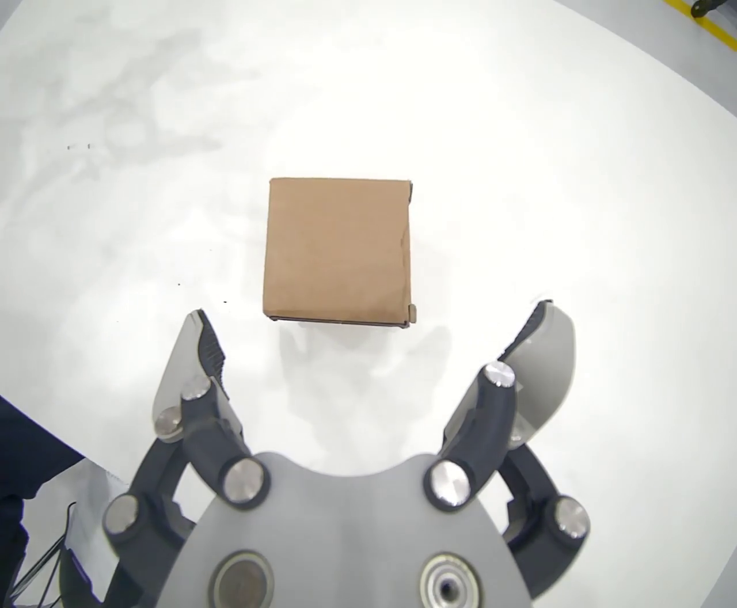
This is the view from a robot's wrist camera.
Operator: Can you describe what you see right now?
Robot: I see a brown cardboard box on a white table in front of my open two-fingered gripper.
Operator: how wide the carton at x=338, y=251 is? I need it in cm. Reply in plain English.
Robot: The true width of the carton at x=338, y=251 is 8 cm.
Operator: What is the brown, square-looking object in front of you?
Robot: A cardboard box
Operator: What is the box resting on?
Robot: A white table
